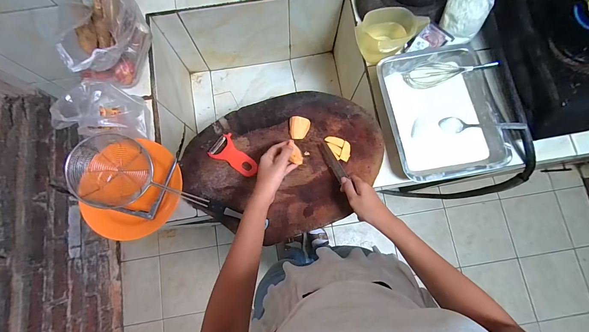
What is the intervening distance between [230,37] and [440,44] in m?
0.579

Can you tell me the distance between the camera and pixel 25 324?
31.68 inches

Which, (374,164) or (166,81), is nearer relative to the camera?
(374,164)

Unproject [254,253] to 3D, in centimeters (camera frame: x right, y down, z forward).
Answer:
(-6.2, 13.7, 40.2)

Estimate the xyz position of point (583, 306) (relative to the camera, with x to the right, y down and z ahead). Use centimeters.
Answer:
(137.8, 67.1, 122.9)

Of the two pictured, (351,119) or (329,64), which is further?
(329,64)

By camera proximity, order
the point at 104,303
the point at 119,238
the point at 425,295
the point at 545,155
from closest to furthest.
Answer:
the point at 425,295 < the point at 119,238 < the point at 545,155 < the point at 104,303

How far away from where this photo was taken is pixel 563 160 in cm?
95.9

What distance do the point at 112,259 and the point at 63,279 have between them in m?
0.262

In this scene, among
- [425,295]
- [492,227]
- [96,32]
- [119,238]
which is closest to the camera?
[425,295]

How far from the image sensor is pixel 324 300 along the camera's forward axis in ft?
1.044

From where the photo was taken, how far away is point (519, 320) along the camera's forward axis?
1235 mm

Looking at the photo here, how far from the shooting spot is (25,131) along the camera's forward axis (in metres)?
0.927

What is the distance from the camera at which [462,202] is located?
1.347 metres

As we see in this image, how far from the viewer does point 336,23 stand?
0.812 meters

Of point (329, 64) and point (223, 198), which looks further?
point (329, 64)

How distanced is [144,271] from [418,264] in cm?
129.5

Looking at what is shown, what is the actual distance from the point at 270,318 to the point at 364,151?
37.6 cm

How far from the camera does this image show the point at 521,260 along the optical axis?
1266 mm

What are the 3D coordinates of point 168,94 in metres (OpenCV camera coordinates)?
(-0.349, -0.198, 0.716)

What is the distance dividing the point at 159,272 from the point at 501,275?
1668mm

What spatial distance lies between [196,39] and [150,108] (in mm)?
290

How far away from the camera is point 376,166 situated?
1.873 ft
